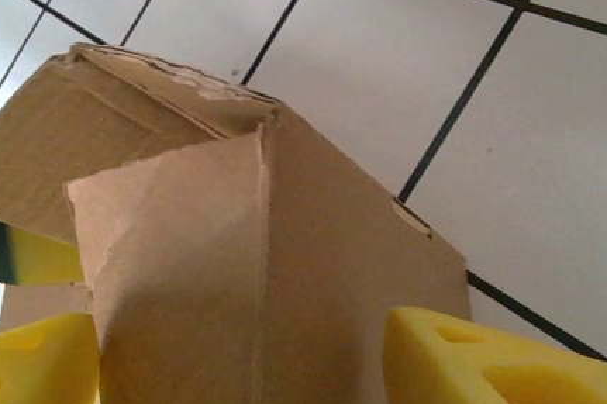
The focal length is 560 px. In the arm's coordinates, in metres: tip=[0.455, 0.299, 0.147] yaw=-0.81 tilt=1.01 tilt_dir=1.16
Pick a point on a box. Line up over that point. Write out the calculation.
Box: at (249, 262)
Spot straight below the gripper: (238, 340)
Offset right in the picture ≈ 0.011 m
Offset up in the picture ≈ 0.009 m
Picture right, in the arm's axes = (cos(yaw), sin(yaw)) = (cos(-0.81), sin(-0.81)) = (0.689, -0.724)
Picture up, in the arm's axes = (-sin(yaw), cos(yaw)) = (0.724, 0.689)
Move = offset right × picture right + offset up × picture up = 0.011 × (0.689, -0.724) + 0.009 × (0.724, 0.689) = (0.014, -0.002) m
Goal = tip + move = (0.455, 0.299) + (0.014, -0.002) = (0.469, 0.297) m
Length of the move = √(0.014² + (-0.002)²) = 0.014 m
Already lined up (within 0.02 m)? 0.014 < 0.02, so yes
